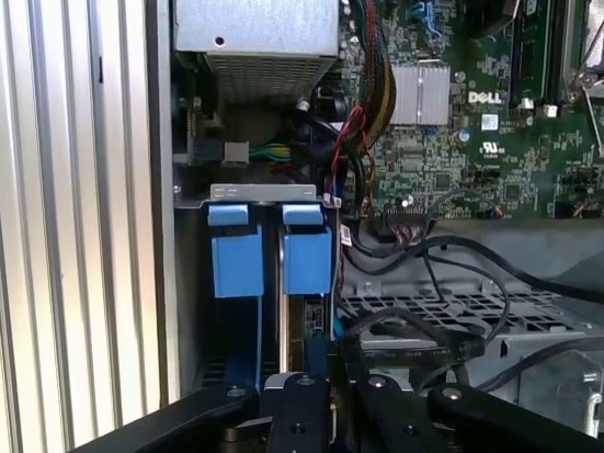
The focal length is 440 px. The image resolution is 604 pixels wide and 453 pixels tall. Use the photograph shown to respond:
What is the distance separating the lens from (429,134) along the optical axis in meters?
0.32

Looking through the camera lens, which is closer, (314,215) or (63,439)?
(314,215)

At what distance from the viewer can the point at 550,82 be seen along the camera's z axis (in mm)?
324

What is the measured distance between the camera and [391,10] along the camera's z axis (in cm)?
30.8

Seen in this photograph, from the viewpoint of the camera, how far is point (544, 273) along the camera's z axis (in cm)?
36.6

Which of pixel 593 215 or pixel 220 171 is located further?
pixel 593 215

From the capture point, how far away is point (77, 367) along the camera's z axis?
342 millimetres

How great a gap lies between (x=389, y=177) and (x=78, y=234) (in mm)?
242

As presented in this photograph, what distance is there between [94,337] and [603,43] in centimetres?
45.8

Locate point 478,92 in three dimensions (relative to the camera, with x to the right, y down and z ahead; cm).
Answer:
(13.3, -10.1, 32.6)

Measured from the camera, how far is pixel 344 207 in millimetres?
284

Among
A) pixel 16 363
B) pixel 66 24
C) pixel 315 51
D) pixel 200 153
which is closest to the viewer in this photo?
pixel 315 51

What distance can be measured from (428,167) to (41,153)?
29.0 centimetres

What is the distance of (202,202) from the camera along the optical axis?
183mm

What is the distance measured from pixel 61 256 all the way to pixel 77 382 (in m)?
0.10

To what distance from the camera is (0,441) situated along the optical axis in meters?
0.34

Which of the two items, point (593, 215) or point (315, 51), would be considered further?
point (593, 215)

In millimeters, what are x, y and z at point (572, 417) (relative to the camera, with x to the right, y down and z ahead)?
(139, 98, 223)

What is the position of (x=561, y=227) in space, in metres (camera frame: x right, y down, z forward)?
(0.217, 0.001, 0.362)

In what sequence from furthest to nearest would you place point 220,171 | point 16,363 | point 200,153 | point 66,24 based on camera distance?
point 16,363 > point 66,24 > point 220,171 > point 200,153

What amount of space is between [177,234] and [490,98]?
10.51 inches

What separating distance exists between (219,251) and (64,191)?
0.21m

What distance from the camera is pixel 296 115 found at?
0.28m
